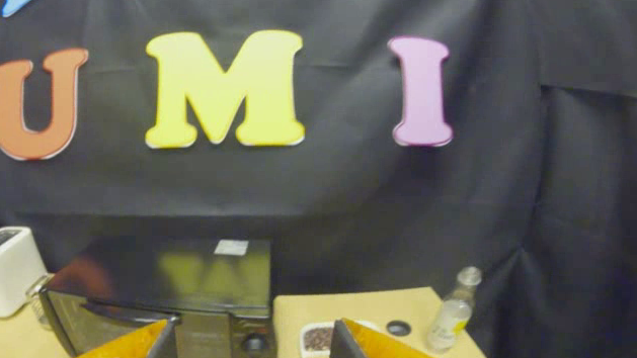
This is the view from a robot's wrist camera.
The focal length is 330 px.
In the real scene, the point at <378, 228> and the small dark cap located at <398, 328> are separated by 29.4 cm, point to point.
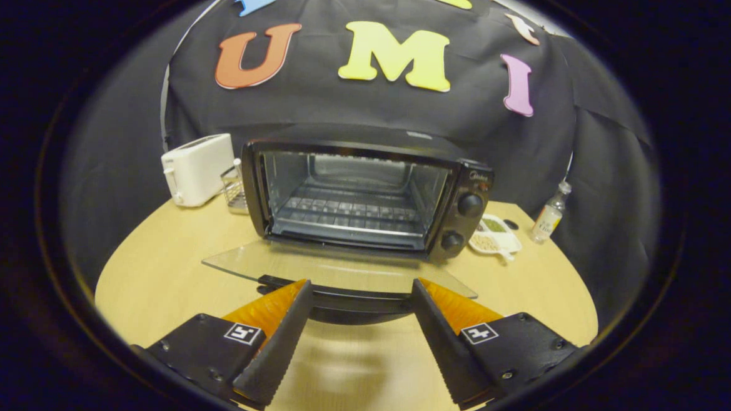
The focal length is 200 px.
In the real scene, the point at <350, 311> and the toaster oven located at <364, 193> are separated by 33.2 cm, point to point.
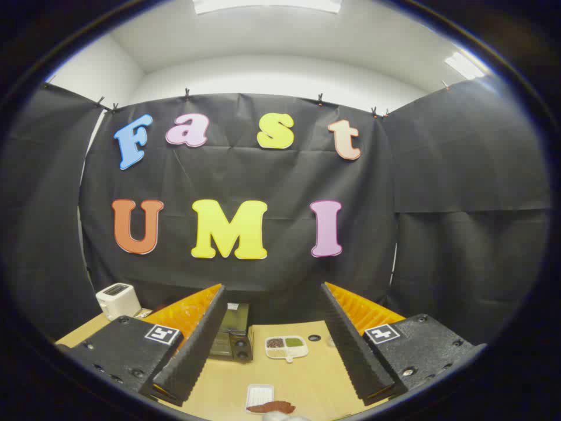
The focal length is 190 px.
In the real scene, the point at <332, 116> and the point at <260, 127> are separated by 45.0 cm, point to point.
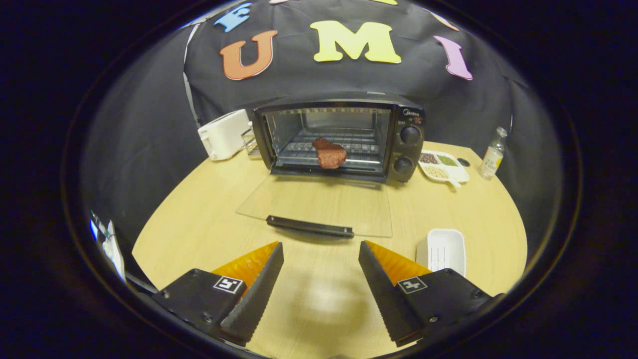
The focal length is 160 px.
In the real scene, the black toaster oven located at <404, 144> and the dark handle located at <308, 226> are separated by 23.7 cm, point to point.
